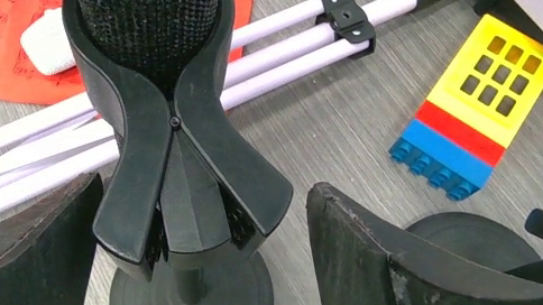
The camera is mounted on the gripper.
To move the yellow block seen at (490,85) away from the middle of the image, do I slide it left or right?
right
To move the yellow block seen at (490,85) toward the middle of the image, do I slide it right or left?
left
